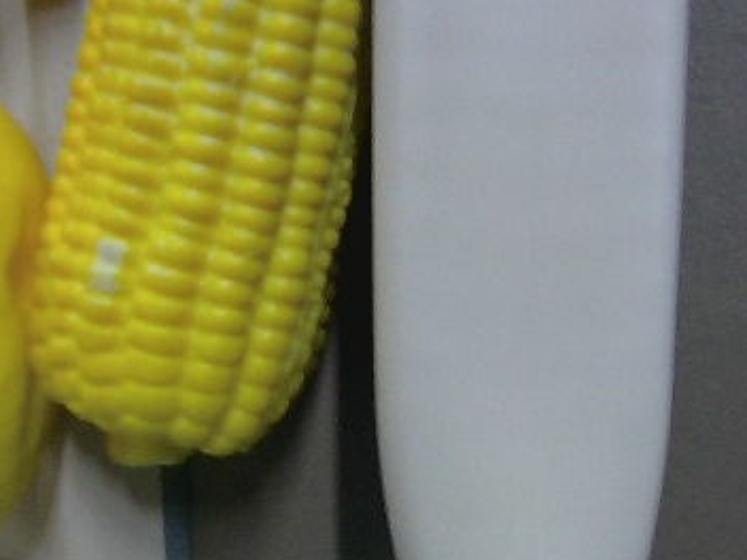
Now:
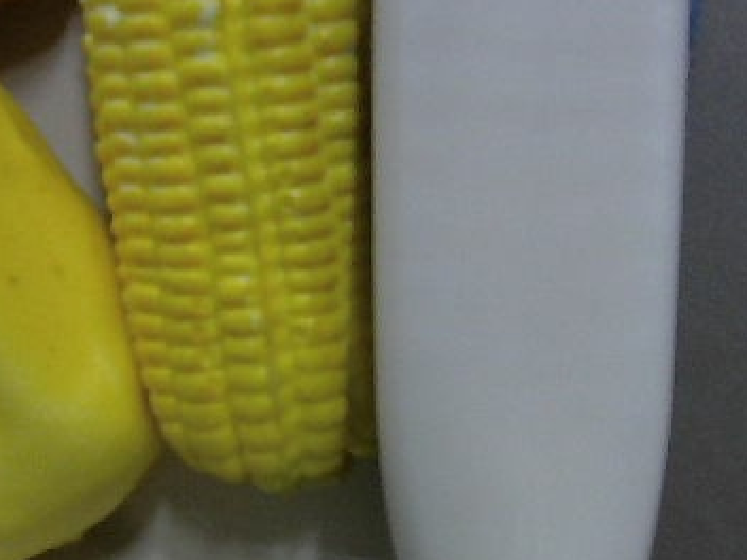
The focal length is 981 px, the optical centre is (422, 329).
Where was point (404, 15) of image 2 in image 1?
moved
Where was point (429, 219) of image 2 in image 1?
moved
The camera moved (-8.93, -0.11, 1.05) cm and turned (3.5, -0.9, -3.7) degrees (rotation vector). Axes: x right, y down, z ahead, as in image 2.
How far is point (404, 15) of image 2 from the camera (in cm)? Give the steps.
Match in image 1: it moved, so can't triangulate
Estimated depth ≈ 11.5 cm
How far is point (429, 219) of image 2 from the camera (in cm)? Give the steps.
Match in image 1: it moved, so can't triangulate
Estimated depth ≈ 11.6 cm
